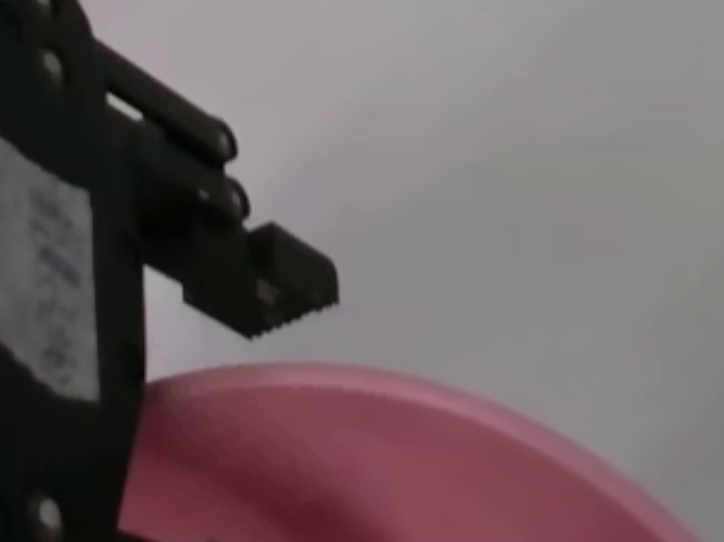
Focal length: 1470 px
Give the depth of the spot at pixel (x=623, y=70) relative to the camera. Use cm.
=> Around 13.5 centimeters
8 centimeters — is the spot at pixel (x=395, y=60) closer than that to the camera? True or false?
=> False
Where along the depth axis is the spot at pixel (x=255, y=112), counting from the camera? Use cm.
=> Around 14.1 centimeters
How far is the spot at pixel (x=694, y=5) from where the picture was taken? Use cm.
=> Around 13.4 centimeters
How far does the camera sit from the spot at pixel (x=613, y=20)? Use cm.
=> Around 13.5 centimeters
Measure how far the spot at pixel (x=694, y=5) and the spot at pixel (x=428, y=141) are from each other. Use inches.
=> Around 1.1 inches
